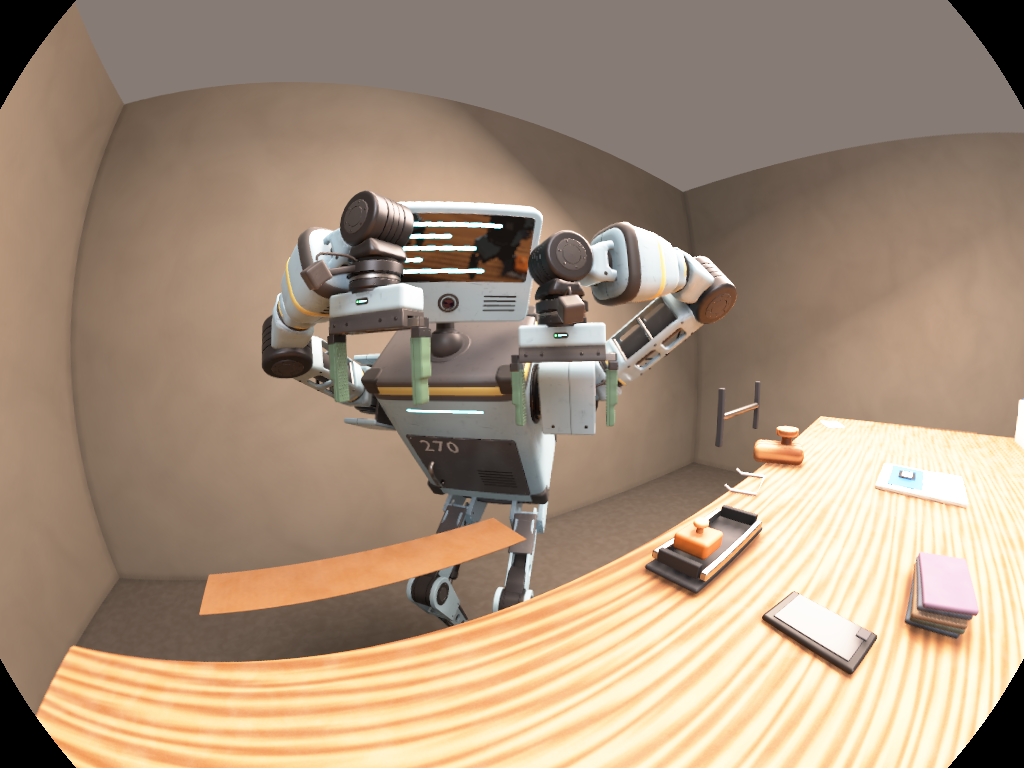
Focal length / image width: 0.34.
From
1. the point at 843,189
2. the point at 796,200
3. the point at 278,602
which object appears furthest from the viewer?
the point at 796,200

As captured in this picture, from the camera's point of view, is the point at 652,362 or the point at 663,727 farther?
the point at 652,362

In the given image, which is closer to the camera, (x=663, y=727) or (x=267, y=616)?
(x=663, y=727)

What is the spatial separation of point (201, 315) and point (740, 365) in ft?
11.738

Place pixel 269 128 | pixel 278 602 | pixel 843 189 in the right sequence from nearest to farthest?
pixel 278 602 < pixel 269 128 < pixel 843 189

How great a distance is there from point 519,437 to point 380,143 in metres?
1.691

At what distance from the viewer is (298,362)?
0.513m

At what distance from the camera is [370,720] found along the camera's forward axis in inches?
7.06

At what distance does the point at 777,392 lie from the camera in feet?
7.264

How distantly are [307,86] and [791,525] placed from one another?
254.3 cm

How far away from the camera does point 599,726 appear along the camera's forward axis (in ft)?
0.592

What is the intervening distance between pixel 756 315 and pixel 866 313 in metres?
0.956

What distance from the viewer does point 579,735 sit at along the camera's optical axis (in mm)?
174

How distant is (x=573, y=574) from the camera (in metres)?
1.479

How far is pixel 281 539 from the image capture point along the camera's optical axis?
51.95 inches

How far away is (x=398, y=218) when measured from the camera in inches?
14.37

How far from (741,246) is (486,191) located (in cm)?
215.4

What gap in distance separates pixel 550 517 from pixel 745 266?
2.503 meters

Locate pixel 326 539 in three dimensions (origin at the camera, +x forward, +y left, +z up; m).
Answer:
(1.437, 0.911, -0.764)

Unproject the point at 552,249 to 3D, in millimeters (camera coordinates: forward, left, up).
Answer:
(404, -49, 164)

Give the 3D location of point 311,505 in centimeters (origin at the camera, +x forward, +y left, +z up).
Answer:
(140.3, 94.9, -57.5)

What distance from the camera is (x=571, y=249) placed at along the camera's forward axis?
1.344 ft
